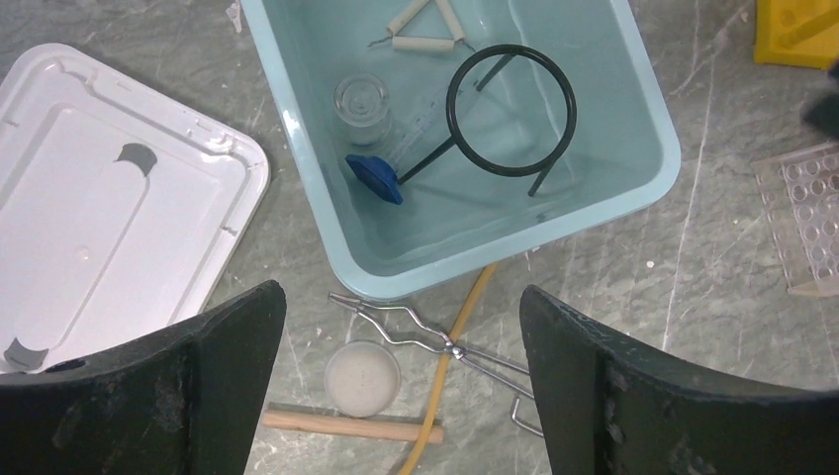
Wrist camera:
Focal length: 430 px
If you trim the photo inward from its left edge, which gets cut off first, the blue cap at pixel (374, 170) or the lid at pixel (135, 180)?
=> the lid
In the camera view, is neither 'the gripper is left of the lid' nor 'the lid is right of the gripper' false?
=> no
